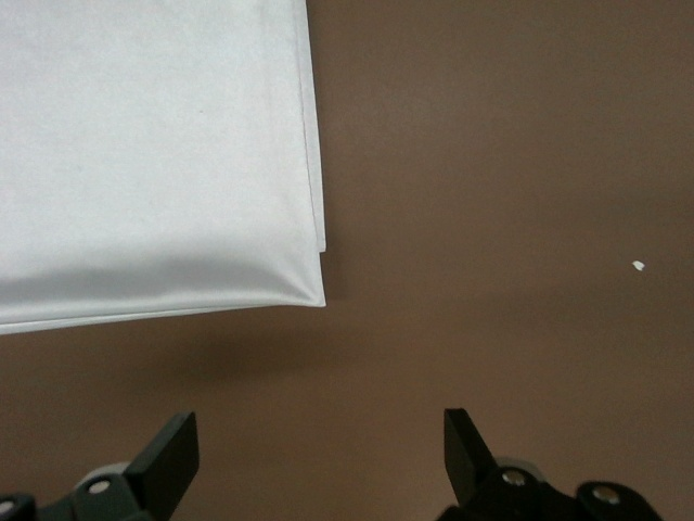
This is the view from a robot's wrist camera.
Quick one: depth of the surface at [356, 454]?
about 0.377m

Check: the surface at [342, 240] nearer than 0.6m to camera? Answer yes or no.
yes

depth of the surface at [566, 38]
about 0.329m

